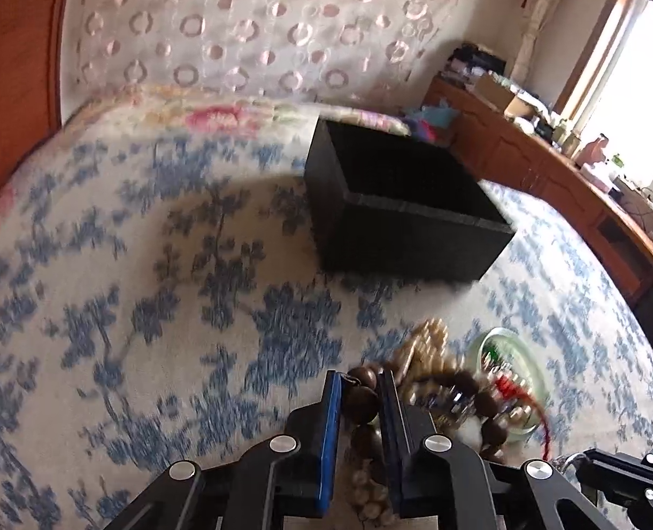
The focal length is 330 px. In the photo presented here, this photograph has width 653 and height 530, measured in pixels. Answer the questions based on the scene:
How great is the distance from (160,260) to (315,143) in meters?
0.146

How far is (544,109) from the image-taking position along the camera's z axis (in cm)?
141.7

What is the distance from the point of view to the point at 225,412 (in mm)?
131

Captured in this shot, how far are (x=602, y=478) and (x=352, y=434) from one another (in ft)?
0.531

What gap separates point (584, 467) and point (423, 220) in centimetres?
18.6

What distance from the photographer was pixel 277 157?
11.77 inches

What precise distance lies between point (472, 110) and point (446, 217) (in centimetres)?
189.3

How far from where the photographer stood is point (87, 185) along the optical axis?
0.216 metres

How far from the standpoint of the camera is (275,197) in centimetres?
25.2

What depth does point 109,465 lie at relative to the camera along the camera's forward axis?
9.7cm

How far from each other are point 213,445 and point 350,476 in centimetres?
6.1

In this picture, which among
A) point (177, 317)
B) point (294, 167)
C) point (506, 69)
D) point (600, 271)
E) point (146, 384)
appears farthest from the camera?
point (506, 69)

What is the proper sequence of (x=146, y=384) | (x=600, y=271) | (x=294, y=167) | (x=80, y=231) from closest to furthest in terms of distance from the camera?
(x=146, y=384) < (x=80, y=231) < (x=294, y=167) < (x=600, y=271)

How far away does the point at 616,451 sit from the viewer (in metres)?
0.147

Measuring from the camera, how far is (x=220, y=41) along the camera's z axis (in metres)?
1.533

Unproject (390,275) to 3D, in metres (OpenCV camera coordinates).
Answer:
(0.042, 0.007, 0.217)

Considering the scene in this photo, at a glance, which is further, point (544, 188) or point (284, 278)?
point (544, 188)

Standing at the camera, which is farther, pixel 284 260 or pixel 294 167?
pixel 294 167

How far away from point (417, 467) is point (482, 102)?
2.004 m

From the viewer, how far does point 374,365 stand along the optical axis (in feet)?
0.519

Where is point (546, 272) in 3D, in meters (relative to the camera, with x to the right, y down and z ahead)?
(0.228, 0.003, 0.289)

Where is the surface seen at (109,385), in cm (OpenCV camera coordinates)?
(-10.4, 5.2, 12.2)

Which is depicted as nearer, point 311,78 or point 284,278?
point 284,278
